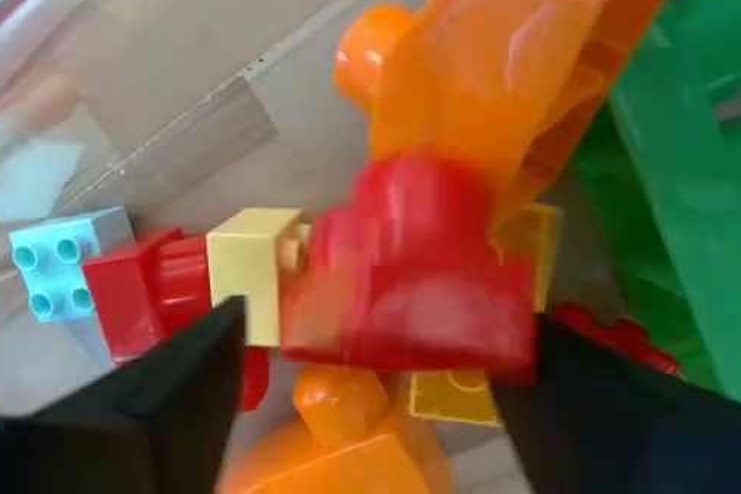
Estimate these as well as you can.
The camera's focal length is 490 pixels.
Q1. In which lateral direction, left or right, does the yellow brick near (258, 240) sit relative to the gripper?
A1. left

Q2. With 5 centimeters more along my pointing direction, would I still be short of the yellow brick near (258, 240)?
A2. No

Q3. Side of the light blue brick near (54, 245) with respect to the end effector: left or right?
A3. left

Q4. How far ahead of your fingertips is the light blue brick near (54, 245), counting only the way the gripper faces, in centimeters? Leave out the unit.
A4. 4.5

